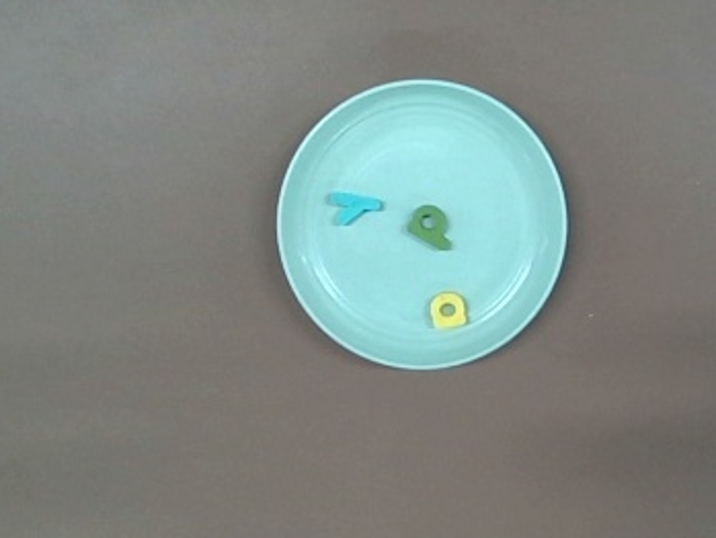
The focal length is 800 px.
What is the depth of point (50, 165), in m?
0.561
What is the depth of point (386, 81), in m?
0.548
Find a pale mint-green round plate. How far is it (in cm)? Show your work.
Pixel: (407, 144)
Edge pixels: (277, 224), (565, 224)
Apparent size = 565 - 277 = 288 px
Actual size ≈ 19.7 cm
Distance from the camera = focal length × actual size / apparent size = 800 × 19.7 / 288 = 54.7 cm
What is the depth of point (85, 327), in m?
0.585
